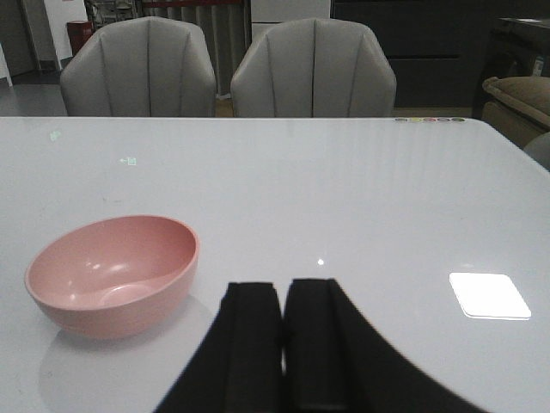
Operator: how far away is the surface at 418,274 from the surface at 278,215
In centimetres, please. No need to be exact. Answer in JSON.
Robot: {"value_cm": 18}
Operator: Give me the range from the camera to the surface at 296,366. In centimetres, please. No need to be exact. Answer in JSON.
Robot: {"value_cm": 8}
Operator: Of the two, the surface at 418,274 and the surface at 197,82, which is closest to the camera? Answer in JSON.
Robot: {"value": "surface at 418,274"}
